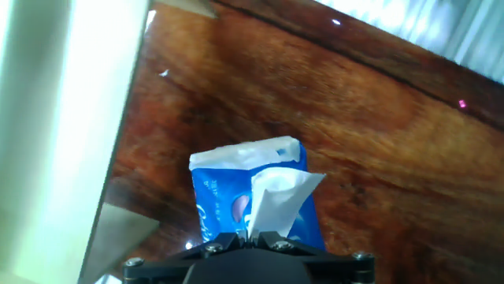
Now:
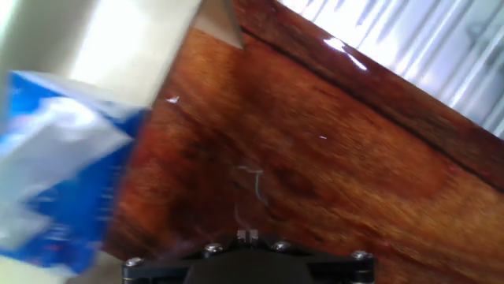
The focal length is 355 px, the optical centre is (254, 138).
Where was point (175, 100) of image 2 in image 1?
[166, 73]
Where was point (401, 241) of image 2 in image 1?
[381, 168]
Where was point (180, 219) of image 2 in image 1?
[187, 177]
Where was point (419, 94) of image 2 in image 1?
[381, 34]
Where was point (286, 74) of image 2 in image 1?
[260, 35]
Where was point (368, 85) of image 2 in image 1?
[333, 33]
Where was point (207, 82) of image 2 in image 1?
[191, 53]
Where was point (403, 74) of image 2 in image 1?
[364, 17]
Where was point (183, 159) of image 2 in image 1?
[181, 125]
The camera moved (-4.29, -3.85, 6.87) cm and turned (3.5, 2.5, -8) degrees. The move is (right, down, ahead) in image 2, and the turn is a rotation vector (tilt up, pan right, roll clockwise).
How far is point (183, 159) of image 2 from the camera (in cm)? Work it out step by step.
Match in image 1: (181, 125)
Lens distortion: small
With the camera's turn undone = (181, 125) rotated by (-3.5, -2.5, 8) degrees = (166, 135)
Parallax in y = 135 - 159 = -24 px
Pixels from centre = 135 - 138 = -3 px
Depth = (focal length * move down - pixels from centre * move ahead) / parallax = (355 * (-3.85) - (-3) * 6.87) / (-24) = (-1366.75 - (-20.61)) / (-24) = -1346.14 / (-24) = 56.1 cm
